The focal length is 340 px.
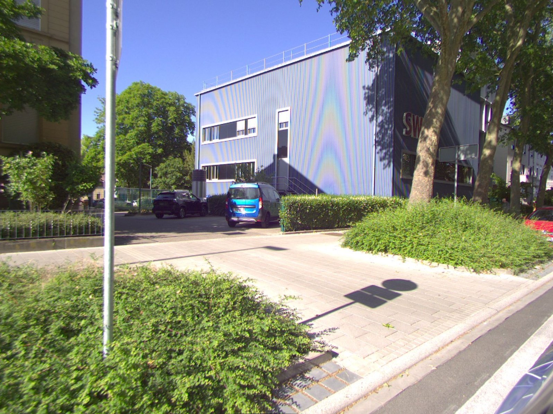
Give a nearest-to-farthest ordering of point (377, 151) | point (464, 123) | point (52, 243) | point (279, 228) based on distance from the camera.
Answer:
point (52, 243), point (279, 228), point (377, 151), point (464, 123)

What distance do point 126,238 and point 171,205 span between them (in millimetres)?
10509

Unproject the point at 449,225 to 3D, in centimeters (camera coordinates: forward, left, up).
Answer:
(912, -449, -46)

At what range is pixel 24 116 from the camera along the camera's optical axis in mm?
10520

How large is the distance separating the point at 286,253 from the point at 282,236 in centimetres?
286

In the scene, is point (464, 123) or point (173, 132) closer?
point (464, 123)

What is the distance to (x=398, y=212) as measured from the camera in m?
9.38

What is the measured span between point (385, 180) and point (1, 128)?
804 inches

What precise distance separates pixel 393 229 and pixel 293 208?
4.23 m

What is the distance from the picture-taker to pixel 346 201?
1426 cm

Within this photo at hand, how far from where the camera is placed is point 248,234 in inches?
432

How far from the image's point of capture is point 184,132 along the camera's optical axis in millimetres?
48198

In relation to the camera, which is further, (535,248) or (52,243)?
(535,248)

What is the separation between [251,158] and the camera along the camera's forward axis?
3176cm

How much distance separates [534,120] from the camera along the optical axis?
21430 millimetres

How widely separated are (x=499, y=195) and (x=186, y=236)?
35.2 meters

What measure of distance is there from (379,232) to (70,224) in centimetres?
750

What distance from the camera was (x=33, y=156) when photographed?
8.11m

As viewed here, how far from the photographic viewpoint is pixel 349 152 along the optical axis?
81.8 ft

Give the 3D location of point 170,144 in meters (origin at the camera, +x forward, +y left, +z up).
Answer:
(47.49, 14.85, 8.41)

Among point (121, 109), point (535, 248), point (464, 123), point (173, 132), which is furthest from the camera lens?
point (173, 132)

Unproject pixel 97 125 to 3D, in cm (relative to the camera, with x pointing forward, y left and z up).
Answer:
(5057, 2694, 1186)
